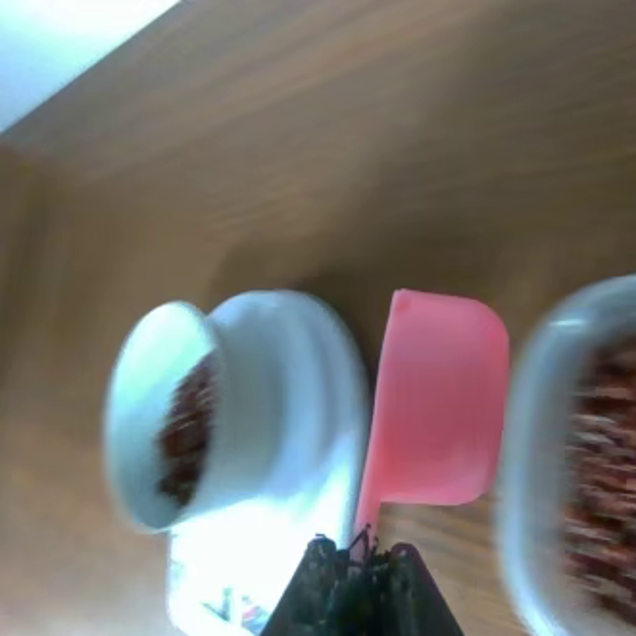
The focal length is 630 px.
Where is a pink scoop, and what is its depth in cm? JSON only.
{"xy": [442, 377], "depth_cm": 12.1}
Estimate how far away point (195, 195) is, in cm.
51.8
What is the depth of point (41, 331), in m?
0.728
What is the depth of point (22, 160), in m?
0.883
